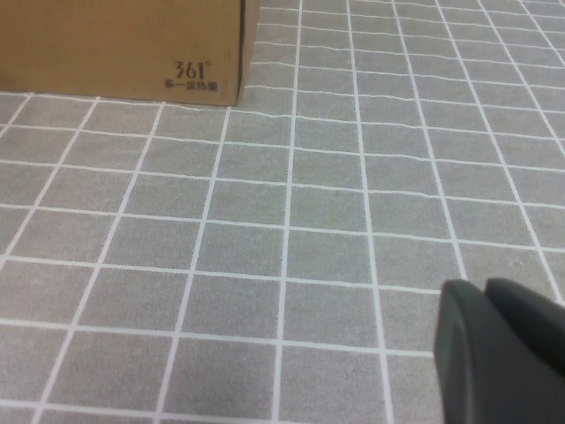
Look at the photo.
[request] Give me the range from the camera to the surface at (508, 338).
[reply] 9 centimetres.
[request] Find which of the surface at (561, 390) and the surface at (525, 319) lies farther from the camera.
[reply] The surface at (525, 319).
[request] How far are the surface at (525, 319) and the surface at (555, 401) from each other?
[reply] 3 centimetres.
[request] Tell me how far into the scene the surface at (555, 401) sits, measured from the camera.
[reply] 7 centimetres.
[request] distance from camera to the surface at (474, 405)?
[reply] 7 centimetres.
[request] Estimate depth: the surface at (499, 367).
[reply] 8 centimetres.
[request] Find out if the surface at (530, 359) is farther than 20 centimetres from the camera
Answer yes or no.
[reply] No.
